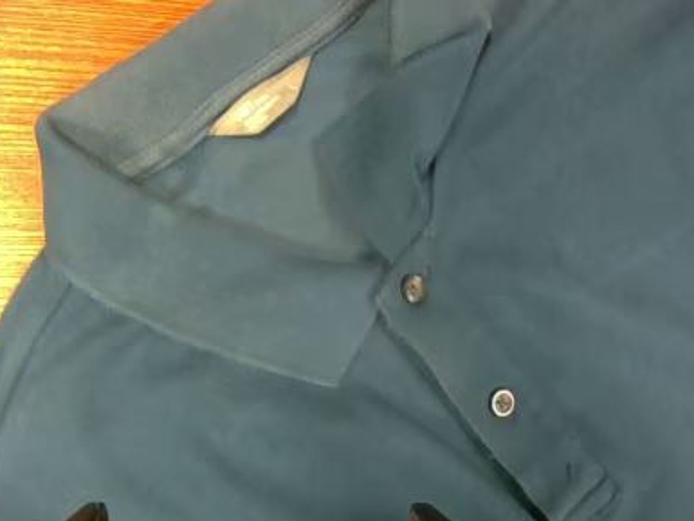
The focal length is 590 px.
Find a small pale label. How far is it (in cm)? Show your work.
Position in the image: (260, 107)
Endpoints: (228, 136), (308, 64)
Size in the image = √((308 - 228)² + (136 - 64)²) = 108 px
Actual size ≈ 4.5 cm
Distance = focal length × actual size / size in the image = 590 × 4.5 / 108 = 24.6 cm
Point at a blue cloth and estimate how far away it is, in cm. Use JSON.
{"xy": [565, 155], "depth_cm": 25.3}
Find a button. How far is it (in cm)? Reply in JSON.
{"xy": [413, 291], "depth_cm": 24.1}
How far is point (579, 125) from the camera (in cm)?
25.4
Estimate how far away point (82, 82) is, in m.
0.225
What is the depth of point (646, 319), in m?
0.256
